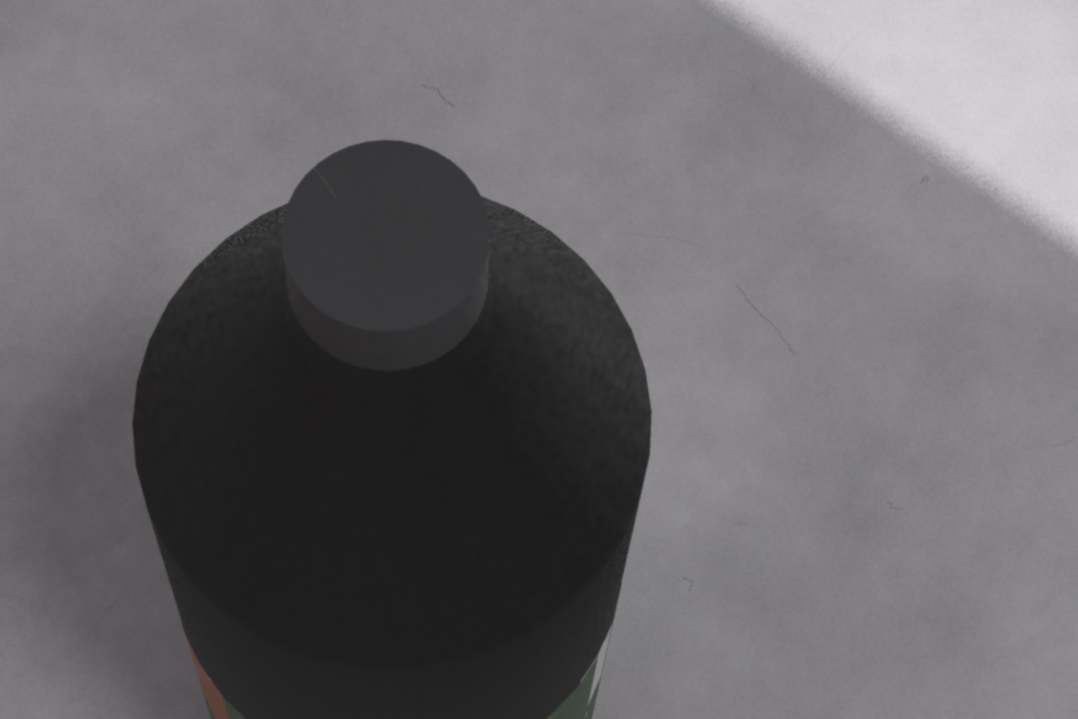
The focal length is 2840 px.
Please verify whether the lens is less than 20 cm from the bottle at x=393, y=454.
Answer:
nope
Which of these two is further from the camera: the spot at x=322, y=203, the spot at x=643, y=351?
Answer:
the spot at x=643, y=351
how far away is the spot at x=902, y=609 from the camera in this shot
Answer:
about 71.5 cm
